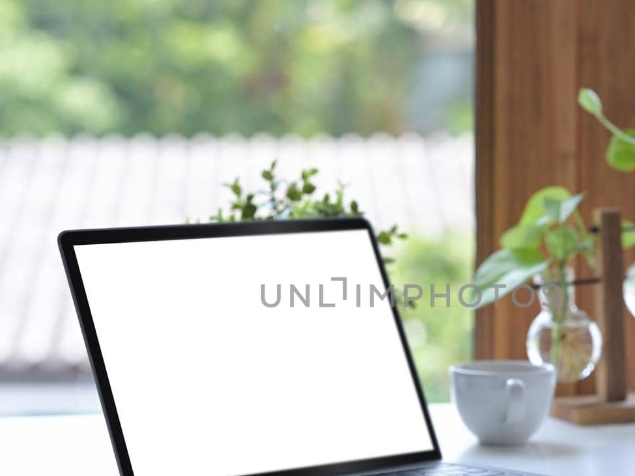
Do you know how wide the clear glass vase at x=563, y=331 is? 0.06 m
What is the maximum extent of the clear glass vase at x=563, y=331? 0.10 m
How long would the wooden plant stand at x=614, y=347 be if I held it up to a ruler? 0.19 m
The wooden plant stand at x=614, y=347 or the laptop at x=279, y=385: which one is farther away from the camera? the wooden plant stand
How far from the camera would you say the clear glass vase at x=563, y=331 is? 1.47 m
